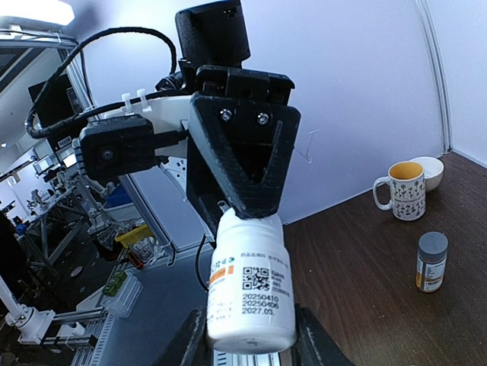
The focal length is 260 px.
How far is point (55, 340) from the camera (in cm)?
53.5
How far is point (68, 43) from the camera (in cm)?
50.0
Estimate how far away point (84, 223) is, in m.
3.597
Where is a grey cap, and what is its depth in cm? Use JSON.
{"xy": [434, 243], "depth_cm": 33.0}
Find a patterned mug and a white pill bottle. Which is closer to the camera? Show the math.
Patterned mug: at (406, 171), depth ≈ 53.4 cm
White pill bottle: at (251, 320), depth ≈ 7.0 cm
Compare the depths: 7.0 < 53.4
Answer: white pill bottle
